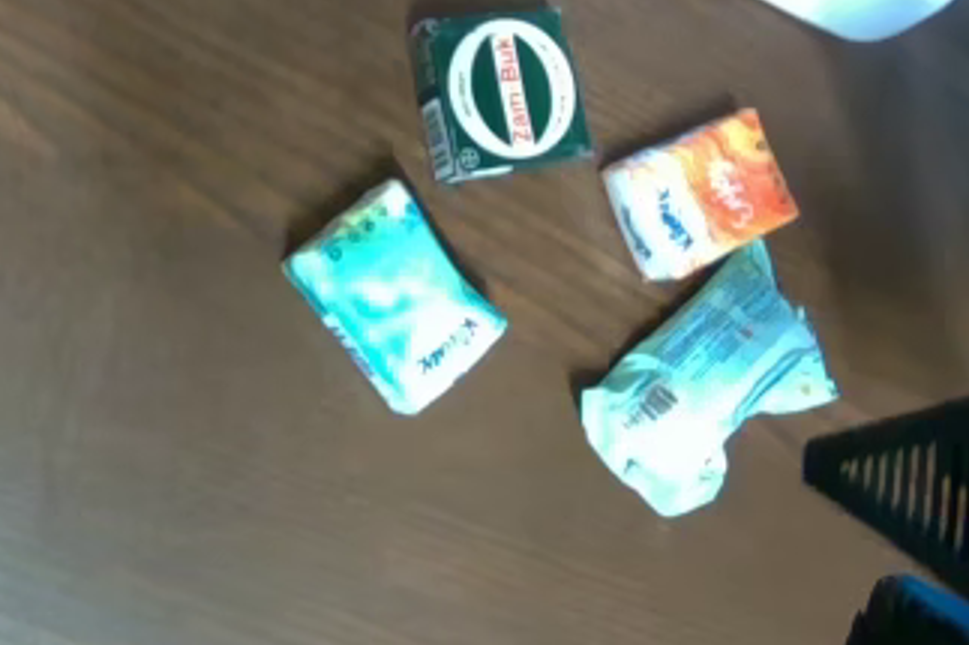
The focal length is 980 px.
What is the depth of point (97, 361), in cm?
35.6
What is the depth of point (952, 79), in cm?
50.9
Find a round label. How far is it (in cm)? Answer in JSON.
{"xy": [511, 76], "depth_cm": 39.2}
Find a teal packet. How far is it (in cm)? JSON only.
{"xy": [385, 289], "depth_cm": 36.0}
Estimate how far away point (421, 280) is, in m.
0.363
